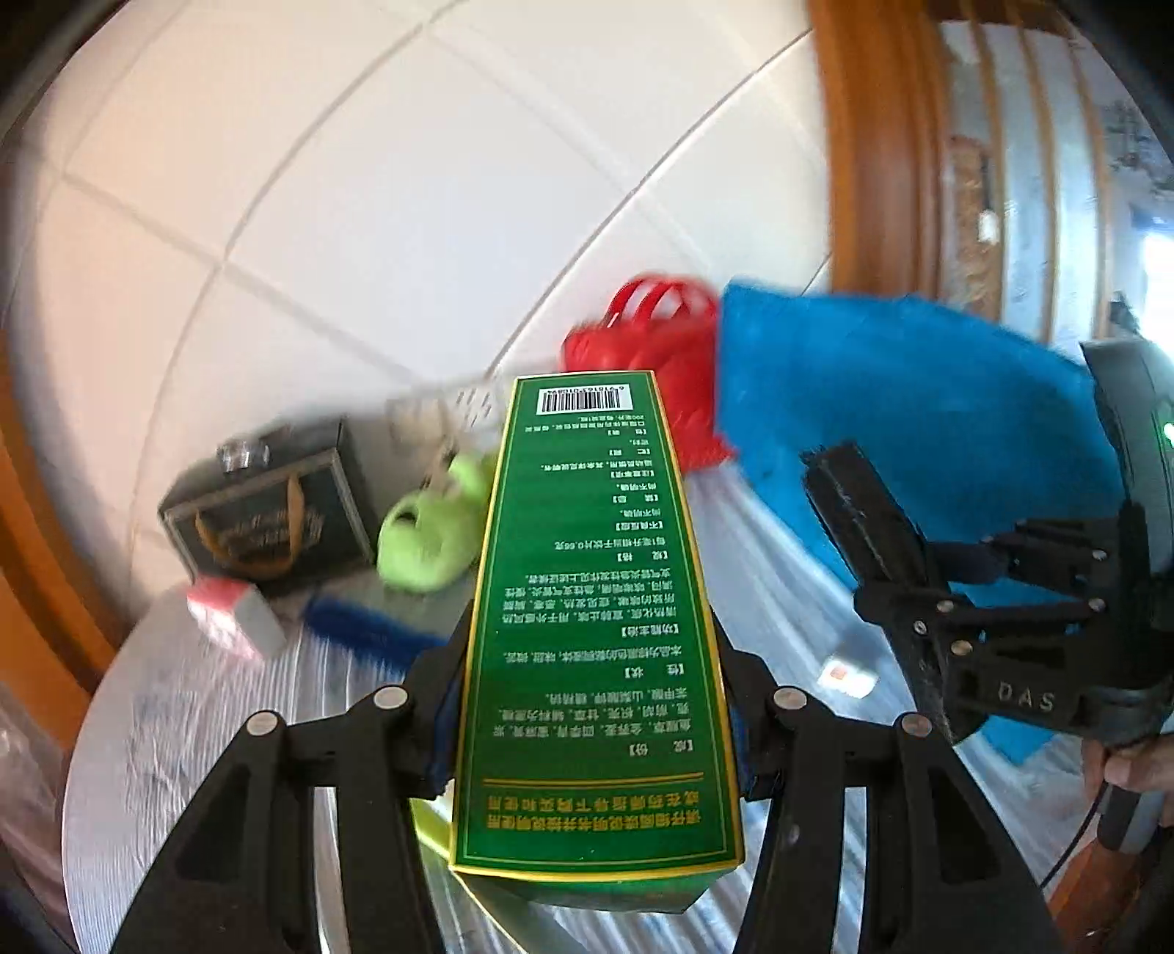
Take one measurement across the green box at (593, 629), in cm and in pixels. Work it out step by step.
Physical size ≈ 5.1 cm
Opposite edges: (473, 621), (715, 638)
Apparent size = √((715 − 473)² + (638 − 621)²) = 243 px
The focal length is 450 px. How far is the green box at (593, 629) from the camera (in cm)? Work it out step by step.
Depth = focal length × physical size ÷ apparent size = 450 × 5.1 ÷ 243 = 9.4 cm
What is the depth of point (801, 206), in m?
0.69
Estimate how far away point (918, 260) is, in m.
0.70
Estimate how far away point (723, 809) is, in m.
0.06
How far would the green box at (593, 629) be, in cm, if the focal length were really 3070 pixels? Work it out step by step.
Depth = focal length × physical size ÷ apparent size = 3070 × 5.1 ÷ 243 = 64.4 cm
